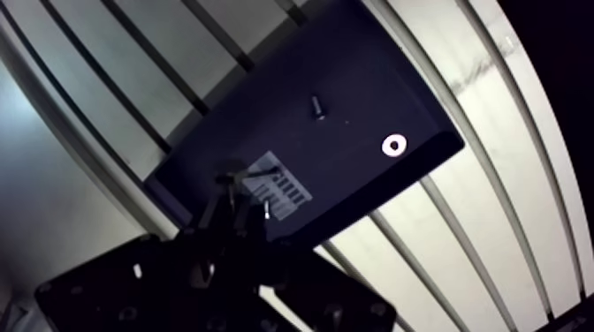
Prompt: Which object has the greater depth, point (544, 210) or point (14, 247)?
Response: Point (14, 247).

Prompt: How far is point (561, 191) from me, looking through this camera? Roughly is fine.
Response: About 23 centimeters.

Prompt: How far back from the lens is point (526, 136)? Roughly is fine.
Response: About 22 centimeters.

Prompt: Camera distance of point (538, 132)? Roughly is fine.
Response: About 22 centimeters.

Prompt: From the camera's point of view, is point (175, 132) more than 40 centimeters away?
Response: No.

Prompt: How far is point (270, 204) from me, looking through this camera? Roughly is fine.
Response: About 27 centimeters.

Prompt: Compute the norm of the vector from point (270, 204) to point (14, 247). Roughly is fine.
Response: About 40 centimeters.

